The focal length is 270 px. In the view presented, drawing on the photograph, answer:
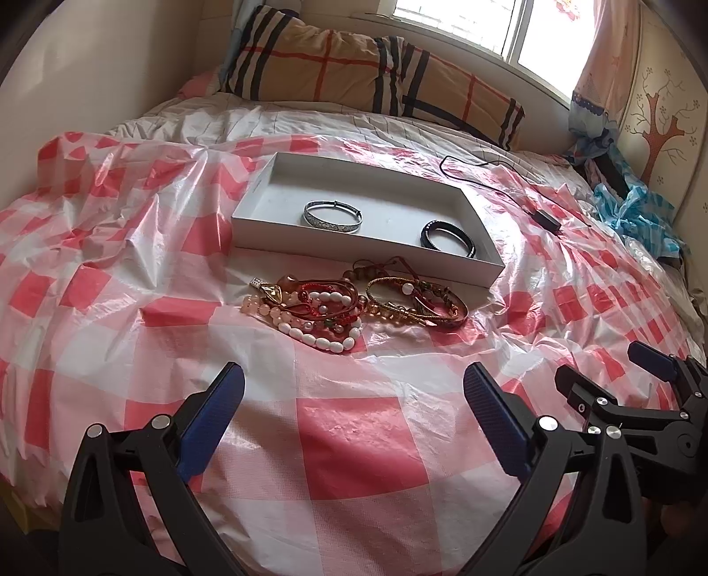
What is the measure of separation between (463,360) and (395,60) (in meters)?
1.037

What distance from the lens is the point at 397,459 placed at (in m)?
0.112

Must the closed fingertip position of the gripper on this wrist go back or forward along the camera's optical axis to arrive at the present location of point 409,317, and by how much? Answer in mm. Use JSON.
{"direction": "forward", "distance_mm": 95}

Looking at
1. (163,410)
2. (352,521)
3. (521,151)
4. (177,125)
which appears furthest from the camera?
(521,151)

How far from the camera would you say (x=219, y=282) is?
0.218 meters

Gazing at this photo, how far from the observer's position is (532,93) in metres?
0.839

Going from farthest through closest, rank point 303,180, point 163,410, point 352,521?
point 303,180 → point 163,410 → point 352,521

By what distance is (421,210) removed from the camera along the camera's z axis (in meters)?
0.371

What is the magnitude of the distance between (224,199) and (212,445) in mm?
285

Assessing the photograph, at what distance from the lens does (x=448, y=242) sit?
331 mm

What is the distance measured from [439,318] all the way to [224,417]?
7.40 inches

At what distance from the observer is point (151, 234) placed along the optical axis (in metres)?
0.211

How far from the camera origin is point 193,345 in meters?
0.149

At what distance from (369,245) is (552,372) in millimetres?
205

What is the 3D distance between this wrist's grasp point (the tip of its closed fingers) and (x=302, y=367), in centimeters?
3.4

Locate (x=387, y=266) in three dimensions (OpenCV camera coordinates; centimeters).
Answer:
(3.5, -2.1, 26.6)

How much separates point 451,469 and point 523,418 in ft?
0.213

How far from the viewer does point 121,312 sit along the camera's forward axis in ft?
0.485

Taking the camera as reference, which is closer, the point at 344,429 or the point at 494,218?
the point at 344,429

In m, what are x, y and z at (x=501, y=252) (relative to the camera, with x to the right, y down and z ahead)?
(0.203, -0.049, 0.330)

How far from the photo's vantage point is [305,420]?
0.404 feet

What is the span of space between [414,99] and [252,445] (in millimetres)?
1084

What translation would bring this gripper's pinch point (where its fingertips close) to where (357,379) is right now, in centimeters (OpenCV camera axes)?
(0.3, 1.7, 2.1)

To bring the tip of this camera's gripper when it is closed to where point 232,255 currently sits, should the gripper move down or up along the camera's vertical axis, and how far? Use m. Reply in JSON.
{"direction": "up", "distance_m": 0.066}

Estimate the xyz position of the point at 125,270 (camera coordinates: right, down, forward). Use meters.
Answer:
(-0.199, -0.016, 0.179)

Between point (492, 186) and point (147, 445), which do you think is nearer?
point (147, 445)

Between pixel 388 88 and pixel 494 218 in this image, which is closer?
pixel 494 218
